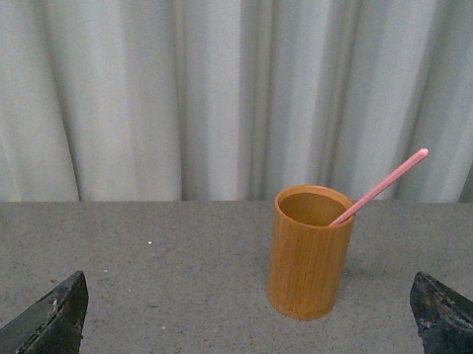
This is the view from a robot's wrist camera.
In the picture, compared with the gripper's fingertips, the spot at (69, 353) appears lower.
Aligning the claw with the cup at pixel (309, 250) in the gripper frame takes 9cm to the right and 17cm down.
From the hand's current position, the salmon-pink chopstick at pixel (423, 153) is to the right.
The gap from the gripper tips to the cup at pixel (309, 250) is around 30cm.
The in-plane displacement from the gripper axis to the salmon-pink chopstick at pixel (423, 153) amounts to 17cm to the right and 6cm down.
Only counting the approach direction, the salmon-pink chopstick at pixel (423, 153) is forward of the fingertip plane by 22cm.
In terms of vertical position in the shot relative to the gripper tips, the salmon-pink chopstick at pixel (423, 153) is further up.
